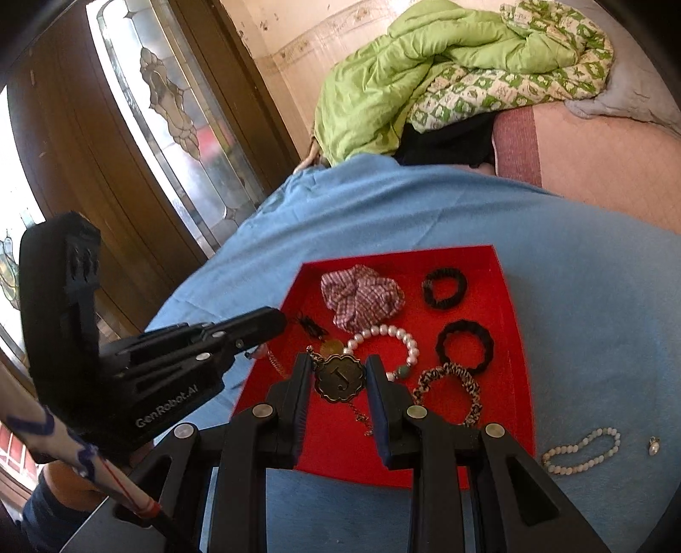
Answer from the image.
Q: To photograph it on a seamless paper sweep, which of the plaid scrunchie near [362, 298] or the bronze pendant near [341, 377] would need the shorter sheet?
A: The bronze pendant.
Q: Suppose a lens blur is added that grows stronger with distance from the camera. Which of the plaid scrunchie near [362, 298] or the bronze pendant near [341, 377] would be less blurred?
A: The bronze pendant.
Q: If a point cloud filter discards everything beyond a cutoff distance, which of the bronze pendant near [341, 377] or the plaid scrunchie near [362, 298] could survive while the other is cut?
A: The bronze pendant.
Q: Which would more easily pass through a narrow gap, the bronze pendant near [341, 377] or the plaid scrunchie near [362, 298]?
A: The bronze pendant.
